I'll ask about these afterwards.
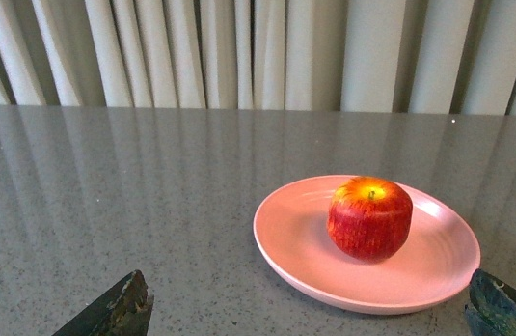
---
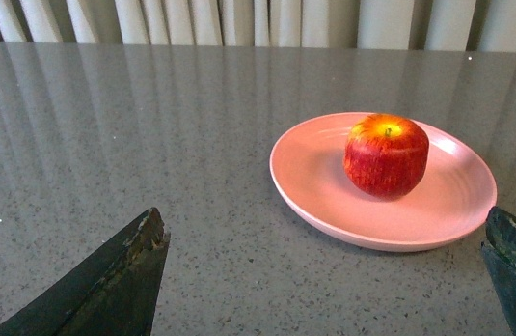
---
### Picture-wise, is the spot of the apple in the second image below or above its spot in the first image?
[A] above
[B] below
A

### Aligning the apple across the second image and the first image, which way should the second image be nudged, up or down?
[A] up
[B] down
B

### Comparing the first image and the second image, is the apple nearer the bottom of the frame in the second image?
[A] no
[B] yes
A

